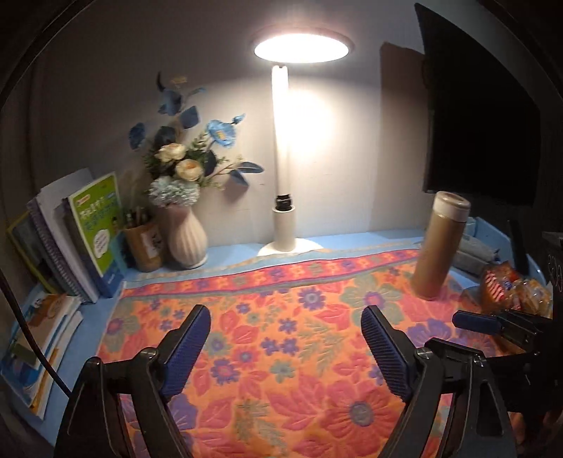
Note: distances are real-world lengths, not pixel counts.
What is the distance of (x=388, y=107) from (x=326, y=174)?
0.844 feet

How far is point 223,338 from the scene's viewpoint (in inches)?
12.34

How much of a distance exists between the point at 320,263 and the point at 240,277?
0.540 feet

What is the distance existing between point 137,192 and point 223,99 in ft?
1.04

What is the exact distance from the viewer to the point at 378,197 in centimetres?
55.3

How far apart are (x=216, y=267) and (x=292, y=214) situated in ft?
0.68

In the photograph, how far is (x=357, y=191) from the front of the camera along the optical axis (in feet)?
1.76

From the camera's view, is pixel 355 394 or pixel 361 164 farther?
pixel 361 164

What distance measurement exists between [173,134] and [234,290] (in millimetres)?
348

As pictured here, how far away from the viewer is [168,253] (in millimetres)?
521

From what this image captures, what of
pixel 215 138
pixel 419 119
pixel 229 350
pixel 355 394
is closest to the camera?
pixel 355 394

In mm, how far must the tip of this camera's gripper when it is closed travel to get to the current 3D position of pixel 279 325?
223

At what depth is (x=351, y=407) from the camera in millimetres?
208

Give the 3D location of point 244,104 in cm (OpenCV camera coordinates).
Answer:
(-8.2, -31.2, 38.8)

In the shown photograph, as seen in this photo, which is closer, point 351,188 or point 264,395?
point 264,395

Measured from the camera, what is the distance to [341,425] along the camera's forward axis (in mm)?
189

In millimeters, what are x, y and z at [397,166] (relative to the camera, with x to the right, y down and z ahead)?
(316, -229, 507)

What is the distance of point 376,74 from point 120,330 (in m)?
0.80

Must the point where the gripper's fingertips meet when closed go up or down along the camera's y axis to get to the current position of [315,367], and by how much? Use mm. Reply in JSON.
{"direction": "down", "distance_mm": 129}

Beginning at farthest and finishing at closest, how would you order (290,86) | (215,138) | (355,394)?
(290,86), (215,138), (355,394)

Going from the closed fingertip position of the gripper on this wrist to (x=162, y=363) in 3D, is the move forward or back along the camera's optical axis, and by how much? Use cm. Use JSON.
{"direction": "back", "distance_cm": 6.7}

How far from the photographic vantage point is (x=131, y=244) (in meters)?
0.44

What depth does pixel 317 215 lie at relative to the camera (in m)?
0.56

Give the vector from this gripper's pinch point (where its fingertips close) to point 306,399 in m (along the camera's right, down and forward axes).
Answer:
(0.030, 0.155, 0.094)

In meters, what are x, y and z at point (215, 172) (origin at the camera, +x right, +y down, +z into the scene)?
(-0.147, -0.168, 0.438)

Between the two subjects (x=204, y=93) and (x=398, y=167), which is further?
(x=398, y=167)

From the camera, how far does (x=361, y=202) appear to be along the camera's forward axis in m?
0.56
